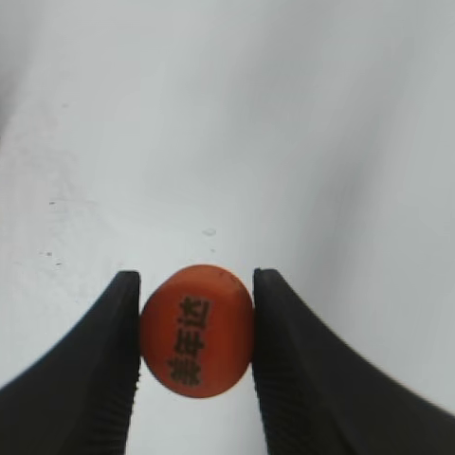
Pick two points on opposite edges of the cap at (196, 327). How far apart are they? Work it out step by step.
Physical size: about 3.2 cm
Endpoints: (196, 264), (196, 398)
Size in the image = 398 - 264 = 134 px
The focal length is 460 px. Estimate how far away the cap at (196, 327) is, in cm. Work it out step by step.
Distance = focal length * physical size / size in the image = 460 * 3.2 / 134 = 11.0 cm
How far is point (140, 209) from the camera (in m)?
0.326
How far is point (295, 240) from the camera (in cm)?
32.6
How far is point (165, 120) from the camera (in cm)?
32.3
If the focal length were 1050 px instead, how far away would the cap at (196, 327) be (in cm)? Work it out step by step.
Distance = focal length * physical size / size in the image = 1050 * 3.2 / 134 = 25.1 cm
